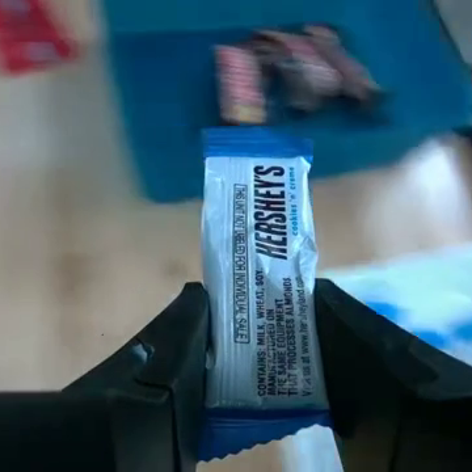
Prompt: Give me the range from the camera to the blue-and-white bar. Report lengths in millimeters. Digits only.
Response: 95

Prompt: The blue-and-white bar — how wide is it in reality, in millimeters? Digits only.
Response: 24

